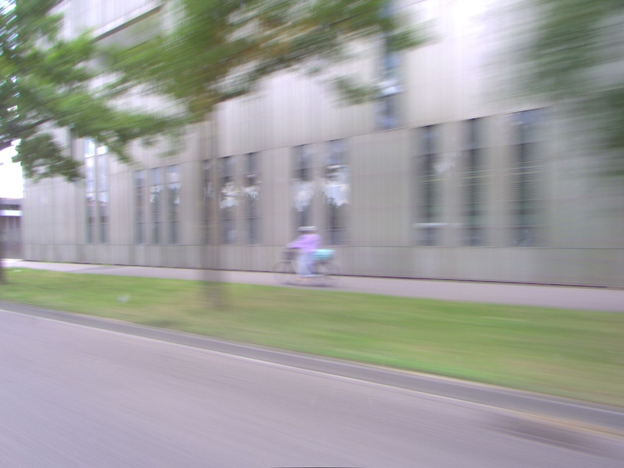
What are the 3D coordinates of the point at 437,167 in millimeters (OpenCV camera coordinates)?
(3952, -2007, 12035)

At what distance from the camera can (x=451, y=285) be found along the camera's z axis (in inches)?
433

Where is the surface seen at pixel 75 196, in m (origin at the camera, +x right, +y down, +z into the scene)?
(-14.23, -2.17, 23.24)

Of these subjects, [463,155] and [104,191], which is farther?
[104,191]

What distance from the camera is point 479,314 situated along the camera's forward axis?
7339 mm

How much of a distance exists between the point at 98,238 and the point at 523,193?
21.4m

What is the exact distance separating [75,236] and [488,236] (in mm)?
22930

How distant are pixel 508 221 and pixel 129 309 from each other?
33.0 ft

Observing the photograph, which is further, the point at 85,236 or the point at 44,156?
the point at 85,236

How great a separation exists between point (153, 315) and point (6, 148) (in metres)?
10.1

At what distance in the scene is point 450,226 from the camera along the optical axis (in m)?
11.7

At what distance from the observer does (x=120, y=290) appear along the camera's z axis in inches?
436

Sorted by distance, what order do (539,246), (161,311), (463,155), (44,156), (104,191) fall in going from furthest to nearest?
1. (104,191)
2. (44,156)
3. (463,155)
4. (539,246)
5. (161,311)

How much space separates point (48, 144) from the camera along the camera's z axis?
1569 centimetres

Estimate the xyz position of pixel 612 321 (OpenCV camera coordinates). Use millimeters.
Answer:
(5175, 1440, 6502)

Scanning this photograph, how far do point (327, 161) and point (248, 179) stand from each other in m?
3.97

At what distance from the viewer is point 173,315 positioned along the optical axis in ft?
23.0

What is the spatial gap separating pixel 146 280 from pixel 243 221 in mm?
4558

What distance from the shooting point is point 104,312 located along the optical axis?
7508 millimetres

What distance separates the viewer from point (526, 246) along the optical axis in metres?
10.6

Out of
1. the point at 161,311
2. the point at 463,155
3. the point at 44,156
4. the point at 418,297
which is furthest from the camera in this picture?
the point at 44,156

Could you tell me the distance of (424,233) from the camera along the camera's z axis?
12.1 meters

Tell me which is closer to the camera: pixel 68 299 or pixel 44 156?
pixel 68 299
